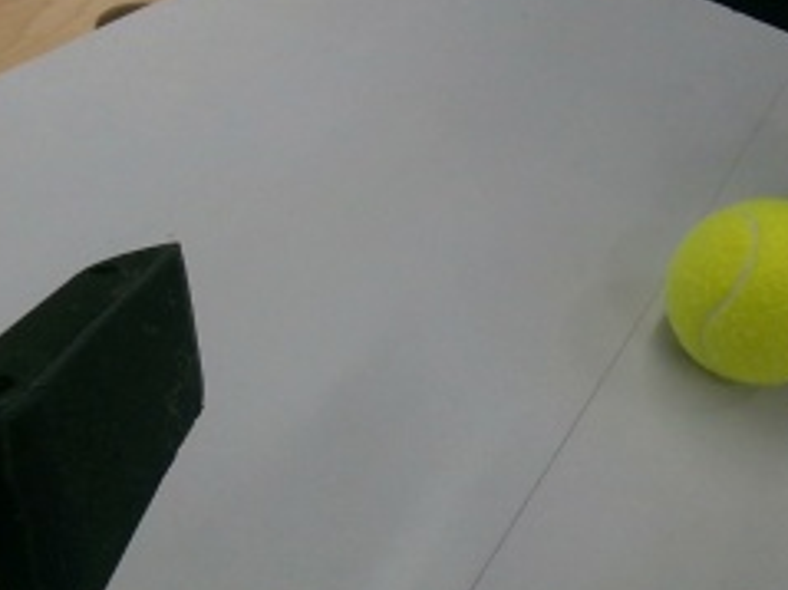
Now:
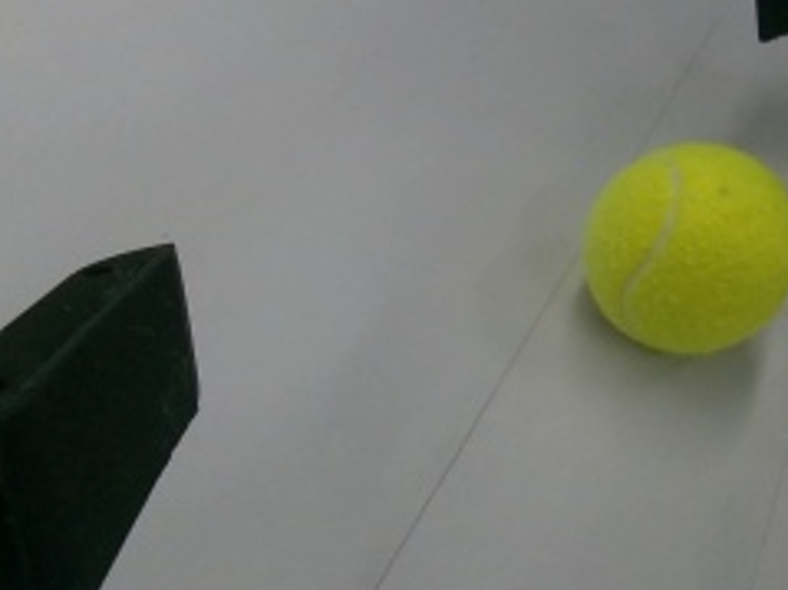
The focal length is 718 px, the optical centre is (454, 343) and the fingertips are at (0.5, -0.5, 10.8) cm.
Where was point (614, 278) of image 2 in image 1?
[695, 314]
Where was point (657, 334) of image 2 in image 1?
[732, 365]
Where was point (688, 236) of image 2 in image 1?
[764, 278]
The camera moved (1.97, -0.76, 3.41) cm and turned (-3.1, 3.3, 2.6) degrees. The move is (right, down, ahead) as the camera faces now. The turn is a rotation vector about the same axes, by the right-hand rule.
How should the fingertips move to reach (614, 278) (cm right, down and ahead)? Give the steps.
In image 1: (695, 314)
Lens distortion: small
With the camera's turn undone = (695, 314) rotated by (3.1, -3.3, -2.6) degrees = (648, 266)
Parallax in x = 648 - 614 = 34 px
Pixels from centre = 648 - 454 = 194 px
Depth = (focal length * move right - pixels from centre * move ahead) / parallax = (718 * 1.97 - 194 * 3.41) / 34 = (1414.46 - 661.54) / 34 = 752.92 / 34 = 22.1 cm
Right of the camera = (x - centre x) * depth / focal length = (614 - 454) * 22.1 / 718 = 4.9 cm
Down from the camera = (y - centre y) * depth / focal length = (278 - 343) * 22.1 / 718 = -2.0 cm
From the fingertips = (right, down, depth) - fingertips = (4.9, -2.0, 22.1) - (0.5, -0.5, 10.8) = (4.4, -1.5, 11.3) cm
Between the fingers? no
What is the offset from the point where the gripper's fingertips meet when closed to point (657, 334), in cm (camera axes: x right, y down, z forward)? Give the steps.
In image 1: (732, 365)
Lens distortion: small
With the camera's turn undone = (732, 365) rotated by (3.1, -3.3, -2.6) degrees = (685, 315)
Parallax in x = 685 - 657 = 28 px
Pixels from centre = 685 - 454 = 231 px
Depth = (focal length * move right - pixels from centre * move ahead) / parallax = (718 * 1.97 - 231 * 3.41) / 28 = (1414.46 - 787.71) / 28 = 626.75 / 28 = 22.4 cm
Right of the camera = (x - centre x) * depth / focal length = (657 - 454) * 22.4 / 718 = 6.3 cm
Down from the camera = (y - centre y) * depth / focal length = (334 - 343) * 22.4 / 718 = -0.3 cm
From the fingertips = (right, down, depth) - fingertips = (6.3, -0.3, 22.4) - (0.5, -0.5, 10.8) = (5.8, 0.2, 11.6) cm
Between the fingers? no
